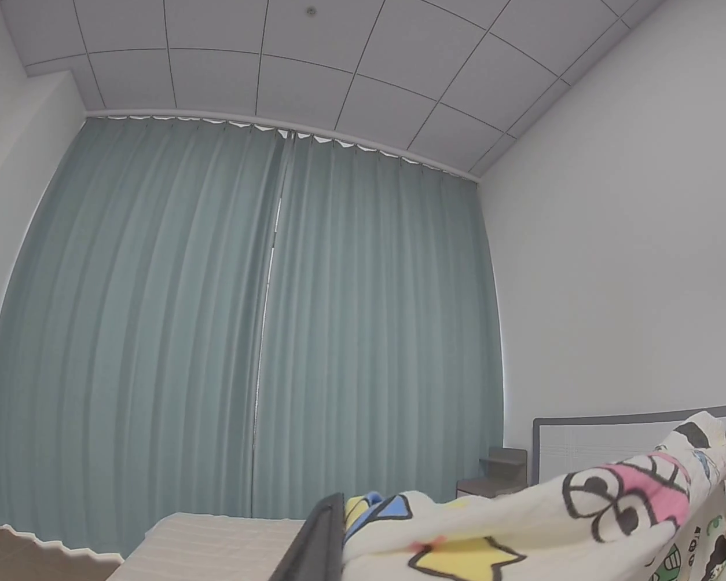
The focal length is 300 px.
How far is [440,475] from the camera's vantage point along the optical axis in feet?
5.33

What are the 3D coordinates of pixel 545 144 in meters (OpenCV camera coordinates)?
(1.300, -1.089, 1.928)

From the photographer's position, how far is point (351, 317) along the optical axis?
1801mm

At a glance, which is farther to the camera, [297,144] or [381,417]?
[297,144]

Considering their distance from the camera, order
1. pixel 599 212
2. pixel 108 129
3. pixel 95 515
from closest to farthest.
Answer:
pixel 95 515
pixel 599 212
pixel 108 129

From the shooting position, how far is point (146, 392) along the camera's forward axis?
1265 mm

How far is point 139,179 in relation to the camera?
1659 millimetres

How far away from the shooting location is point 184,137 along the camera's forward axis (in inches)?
74.39

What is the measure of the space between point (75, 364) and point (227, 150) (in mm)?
1673

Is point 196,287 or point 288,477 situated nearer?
point 288,477

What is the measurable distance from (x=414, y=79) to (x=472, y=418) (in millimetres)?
2296

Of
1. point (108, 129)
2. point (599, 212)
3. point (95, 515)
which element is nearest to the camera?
point (95, 515)

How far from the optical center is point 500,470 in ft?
5.46

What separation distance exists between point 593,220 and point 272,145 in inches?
84.25

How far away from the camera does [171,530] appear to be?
749 millimetres

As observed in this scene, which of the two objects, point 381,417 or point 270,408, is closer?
point 270,408

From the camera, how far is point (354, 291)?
1.87m

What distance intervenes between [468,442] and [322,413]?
3.359 feet

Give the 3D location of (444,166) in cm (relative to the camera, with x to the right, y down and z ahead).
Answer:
(71.6, -110.0, 257.3)

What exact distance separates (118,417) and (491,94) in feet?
9.94

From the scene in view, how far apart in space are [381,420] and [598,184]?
1.89 meters

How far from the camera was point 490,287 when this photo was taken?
226.3 cm

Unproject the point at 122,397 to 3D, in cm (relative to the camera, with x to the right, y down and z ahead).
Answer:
(-125.4, 50.6, 121.0)
